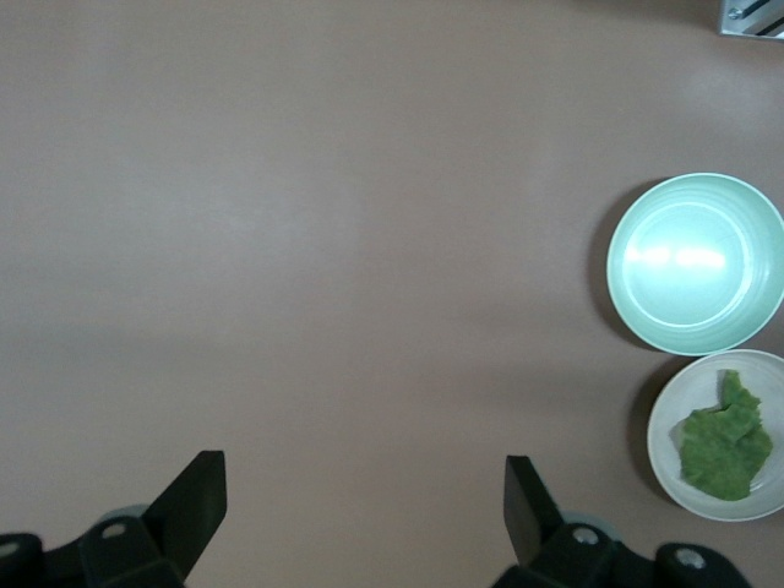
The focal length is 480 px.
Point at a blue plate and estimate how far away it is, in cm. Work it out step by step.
Pixel: (695, 260)
Opposite edges: (695, 174), (695, 354)
Span in the image = 354 - 174 = 180 px
Real span ≈ 19.8 cm
Distance = focal length · real span / span in the image = 480 · 19.8 / 180 = 52.8 cm
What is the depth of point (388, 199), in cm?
53.4
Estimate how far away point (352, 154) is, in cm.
53.1
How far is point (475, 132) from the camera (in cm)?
52.7
